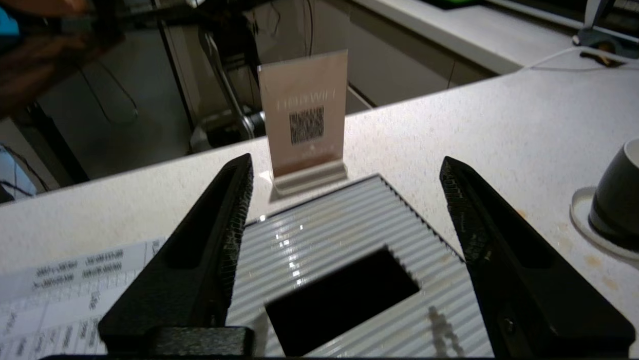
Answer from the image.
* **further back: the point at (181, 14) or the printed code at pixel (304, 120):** the point at (181, 14)
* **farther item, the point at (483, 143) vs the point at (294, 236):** the point at (483, 143)
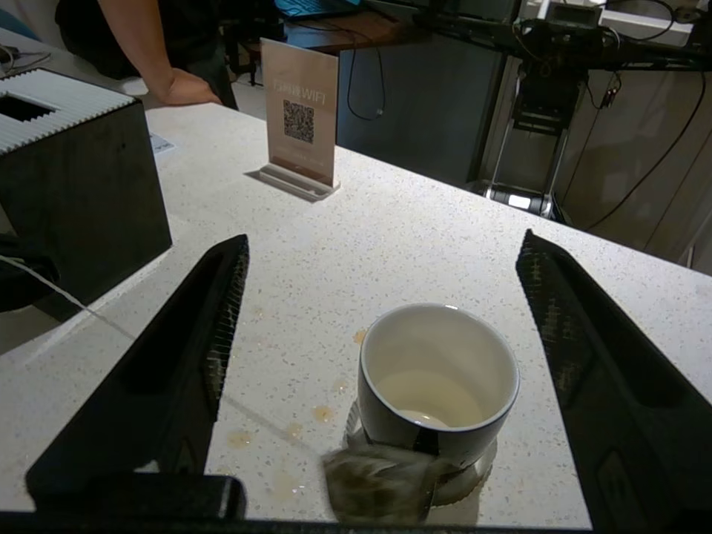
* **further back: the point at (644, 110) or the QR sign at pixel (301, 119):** the point at (644, 110)
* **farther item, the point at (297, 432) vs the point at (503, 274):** the point at (503, 274)
